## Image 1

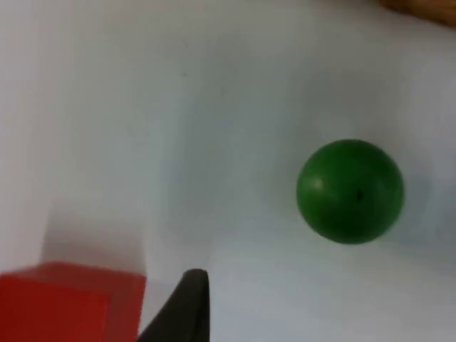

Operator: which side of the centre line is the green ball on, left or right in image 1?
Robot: right
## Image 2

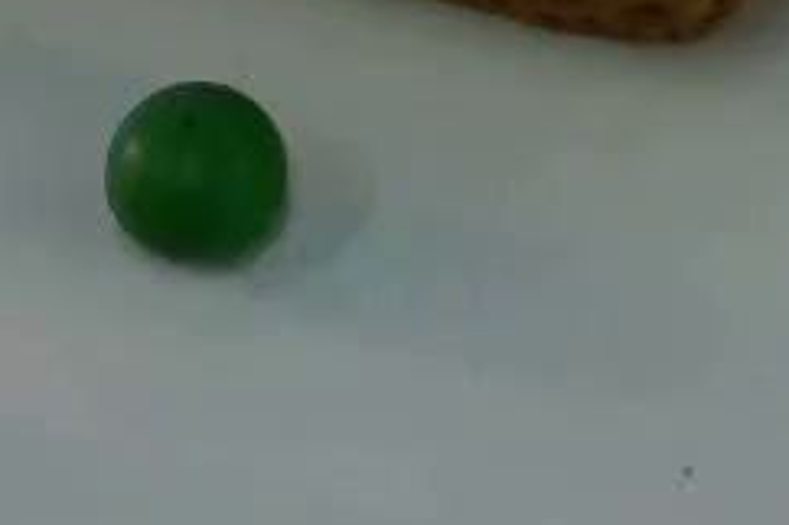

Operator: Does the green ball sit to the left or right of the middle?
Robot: left
